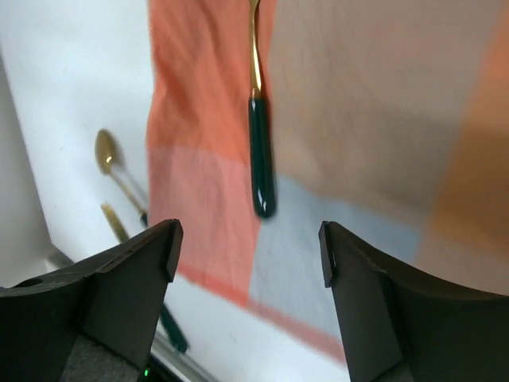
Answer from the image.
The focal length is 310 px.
Question: Is the gap between the fingertips and the gold spoon at <106, 157> smaller than 10 cm? (Y/N)
Answer: N

Question: Figure out whether the cloth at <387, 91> lies left or right of the hand.
Answer: right

Question: Looking down the gripper's axis, how far ahead of the tips is the cloth?
Answer: about 4.9 cm

